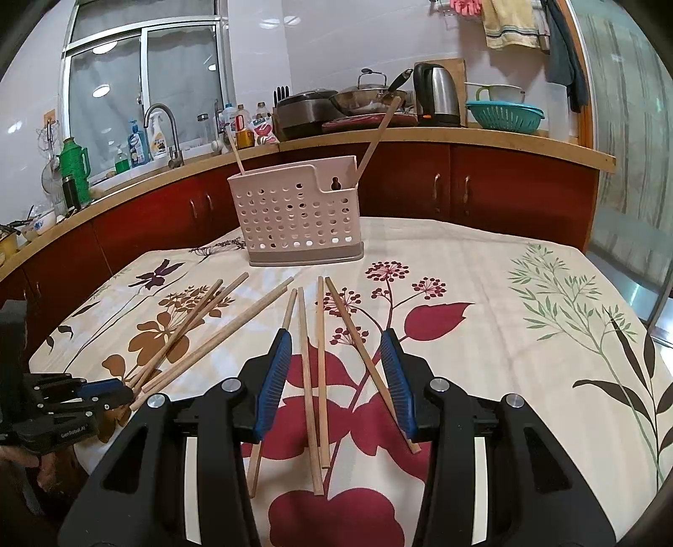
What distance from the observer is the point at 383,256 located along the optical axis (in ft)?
1.263

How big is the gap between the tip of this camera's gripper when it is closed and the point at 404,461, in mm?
99

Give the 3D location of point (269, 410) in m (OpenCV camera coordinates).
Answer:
(-0.023, 0.047, 0.077)

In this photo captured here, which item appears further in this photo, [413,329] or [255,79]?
[255,79]

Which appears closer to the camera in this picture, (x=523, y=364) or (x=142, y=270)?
(x=523, y=364)

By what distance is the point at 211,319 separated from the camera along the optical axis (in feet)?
0.974

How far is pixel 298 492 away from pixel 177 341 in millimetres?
228

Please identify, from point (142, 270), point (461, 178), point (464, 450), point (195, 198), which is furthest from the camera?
point (195, 198)

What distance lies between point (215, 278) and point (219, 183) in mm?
616

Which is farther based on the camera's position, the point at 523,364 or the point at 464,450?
the point at 523,364

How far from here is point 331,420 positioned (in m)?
0.171

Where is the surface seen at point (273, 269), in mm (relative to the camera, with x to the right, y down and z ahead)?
(-98, -3, 390)

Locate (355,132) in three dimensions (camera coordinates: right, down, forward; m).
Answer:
(0.055, -0.418, 0.702)

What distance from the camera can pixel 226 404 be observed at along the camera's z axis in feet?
0.221

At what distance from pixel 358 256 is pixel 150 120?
145.3 centimetres

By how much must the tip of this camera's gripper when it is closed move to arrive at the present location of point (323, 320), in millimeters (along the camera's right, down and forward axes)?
(-15, 16, 144)

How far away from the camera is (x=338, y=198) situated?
0.339 m

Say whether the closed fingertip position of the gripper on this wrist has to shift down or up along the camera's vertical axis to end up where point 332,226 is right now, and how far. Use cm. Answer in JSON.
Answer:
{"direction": "up", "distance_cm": 9.9}

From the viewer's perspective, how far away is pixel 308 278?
355 mm

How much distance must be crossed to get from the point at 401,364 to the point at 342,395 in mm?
119

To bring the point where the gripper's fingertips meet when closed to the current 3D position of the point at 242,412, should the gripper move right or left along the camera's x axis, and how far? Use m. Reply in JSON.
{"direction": "left", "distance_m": 0.030}

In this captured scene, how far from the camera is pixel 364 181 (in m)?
0.769

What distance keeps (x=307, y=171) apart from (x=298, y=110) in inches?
35.46

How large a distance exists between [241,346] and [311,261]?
0.178m

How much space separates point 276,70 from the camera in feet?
4.425

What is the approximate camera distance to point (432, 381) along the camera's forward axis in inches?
3.06

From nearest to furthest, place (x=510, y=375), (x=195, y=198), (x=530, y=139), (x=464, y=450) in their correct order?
(x=464, y=450) → (x=510, y=375) → (x=530, y=139) → (x=195, y=198)
